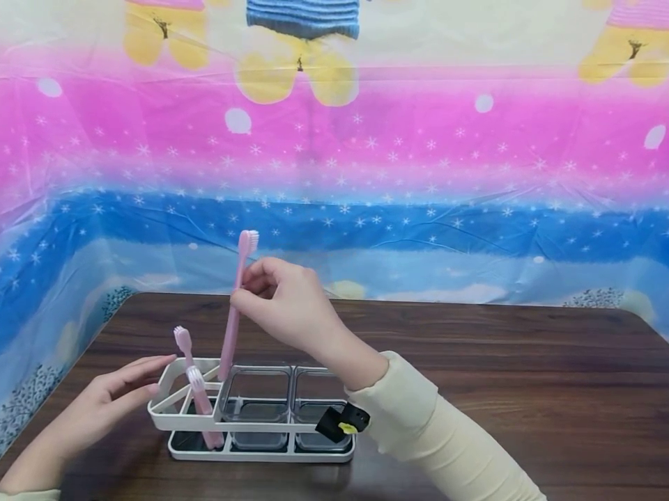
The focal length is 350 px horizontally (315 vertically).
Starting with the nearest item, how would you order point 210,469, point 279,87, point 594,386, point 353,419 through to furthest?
point 353,419 → point 210,469 → point 279,87 → point 594,386

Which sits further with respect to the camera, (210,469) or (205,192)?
(205,192)

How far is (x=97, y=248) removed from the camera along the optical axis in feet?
2.019

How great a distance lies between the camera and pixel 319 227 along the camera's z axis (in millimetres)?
605

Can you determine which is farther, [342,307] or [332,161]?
[342,307]

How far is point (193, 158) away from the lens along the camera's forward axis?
0.537 m

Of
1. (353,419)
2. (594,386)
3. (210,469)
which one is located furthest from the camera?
(594,386)

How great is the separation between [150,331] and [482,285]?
2.008 ft

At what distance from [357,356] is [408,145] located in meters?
0.397

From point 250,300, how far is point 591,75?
23.15 inches

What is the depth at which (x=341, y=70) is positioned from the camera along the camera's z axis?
0.483 metres

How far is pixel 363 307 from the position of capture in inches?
26.35

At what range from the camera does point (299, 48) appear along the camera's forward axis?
0.462 metres

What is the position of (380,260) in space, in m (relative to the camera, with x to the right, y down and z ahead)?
(0.085, 0.021, 0.651)

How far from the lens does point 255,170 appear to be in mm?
552

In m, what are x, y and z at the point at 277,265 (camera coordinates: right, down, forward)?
(-0.051, 0.016, 0.315)

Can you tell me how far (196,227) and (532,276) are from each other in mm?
627

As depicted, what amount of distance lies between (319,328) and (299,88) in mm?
381

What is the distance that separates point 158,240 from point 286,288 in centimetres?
42.2

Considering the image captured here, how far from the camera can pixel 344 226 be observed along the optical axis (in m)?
0.609

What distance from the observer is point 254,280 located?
342mm

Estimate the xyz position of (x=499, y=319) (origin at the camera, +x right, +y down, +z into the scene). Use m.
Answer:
(0.313, 0.145, 0.670)
